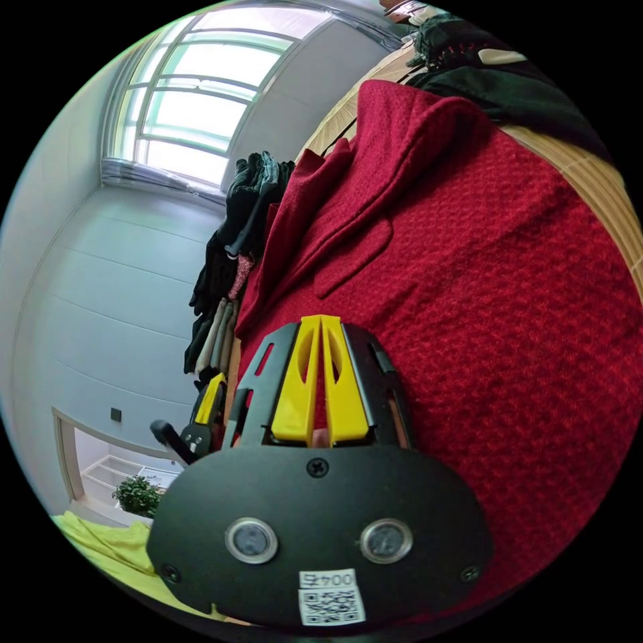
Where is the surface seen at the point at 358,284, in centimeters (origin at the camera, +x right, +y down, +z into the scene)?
(3.2, -3.8, 16.4)

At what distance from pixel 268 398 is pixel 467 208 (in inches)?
6.30

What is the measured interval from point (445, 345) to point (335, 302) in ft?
0.384

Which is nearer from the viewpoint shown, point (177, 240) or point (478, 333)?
point (478, 333)

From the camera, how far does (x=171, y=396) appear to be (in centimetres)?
140.5

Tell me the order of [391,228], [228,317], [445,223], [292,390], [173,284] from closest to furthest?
[292,390], [445,223], [391,228], [228,317], [173,284]

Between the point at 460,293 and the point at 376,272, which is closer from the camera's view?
the point at 460,293

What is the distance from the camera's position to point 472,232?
0.084m

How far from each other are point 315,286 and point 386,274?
11.1cm

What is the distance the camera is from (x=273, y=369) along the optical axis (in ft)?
0.270

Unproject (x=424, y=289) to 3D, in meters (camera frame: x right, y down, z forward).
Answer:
(0.066, -0.025, 0.110)

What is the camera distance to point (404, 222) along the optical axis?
13.4cm

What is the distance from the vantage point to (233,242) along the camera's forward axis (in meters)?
0.704

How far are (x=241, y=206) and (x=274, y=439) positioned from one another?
717 millimetres

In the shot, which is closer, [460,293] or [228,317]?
[460,293]

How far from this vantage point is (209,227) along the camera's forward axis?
2.110 m

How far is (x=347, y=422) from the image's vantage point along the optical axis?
0.207ft

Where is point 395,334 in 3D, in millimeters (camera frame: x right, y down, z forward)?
(49, 5, 121)

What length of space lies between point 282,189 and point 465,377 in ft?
2.335

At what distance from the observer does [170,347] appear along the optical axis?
1528 mm

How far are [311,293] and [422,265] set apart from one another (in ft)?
0.506

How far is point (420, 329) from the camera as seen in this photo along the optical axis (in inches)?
4.19

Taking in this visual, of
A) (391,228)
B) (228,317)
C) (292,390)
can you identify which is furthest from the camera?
(228,317)
